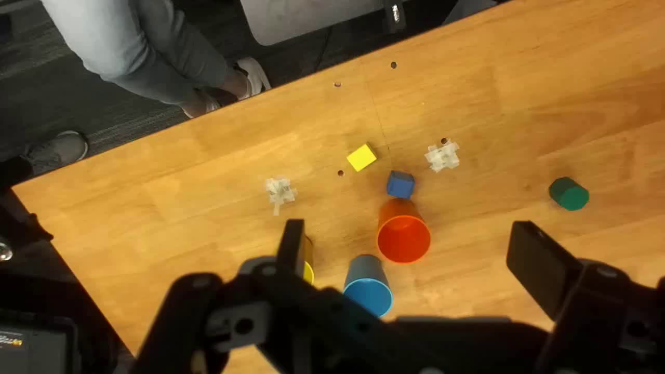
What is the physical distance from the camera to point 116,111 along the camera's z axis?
1.461 metres

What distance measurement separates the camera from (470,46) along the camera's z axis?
0.508 meters

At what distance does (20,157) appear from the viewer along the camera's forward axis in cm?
148.9

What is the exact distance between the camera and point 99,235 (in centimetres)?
65.7

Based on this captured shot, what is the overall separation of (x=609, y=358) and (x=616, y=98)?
57.9cm

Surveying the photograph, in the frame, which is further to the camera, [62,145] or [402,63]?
[62,145]

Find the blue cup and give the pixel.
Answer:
(368, 285)

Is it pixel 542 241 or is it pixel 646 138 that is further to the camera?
pixel 646 138

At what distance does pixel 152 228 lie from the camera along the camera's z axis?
64.4cm

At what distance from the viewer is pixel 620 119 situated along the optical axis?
1.738ft

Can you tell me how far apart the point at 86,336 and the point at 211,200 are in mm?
1490

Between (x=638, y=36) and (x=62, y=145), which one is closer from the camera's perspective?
(x=638, y=36)

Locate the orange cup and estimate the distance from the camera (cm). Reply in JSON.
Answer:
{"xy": [402, 231], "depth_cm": 61.2}

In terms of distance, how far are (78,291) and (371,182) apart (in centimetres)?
184.1

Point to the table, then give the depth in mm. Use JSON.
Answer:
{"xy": [493, 104], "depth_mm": 534}

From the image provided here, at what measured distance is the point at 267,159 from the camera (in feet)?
1.918

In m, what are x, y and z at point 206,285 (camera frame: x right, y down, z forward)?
(-0.035, 0.027, 0.105)

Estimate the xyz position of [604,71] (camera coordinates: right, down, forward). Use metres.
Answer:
(0.361, -0.156, 0.508)

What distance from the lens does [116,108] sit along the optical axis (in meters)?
1.456

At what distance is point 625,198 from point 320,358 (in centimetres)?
64.8
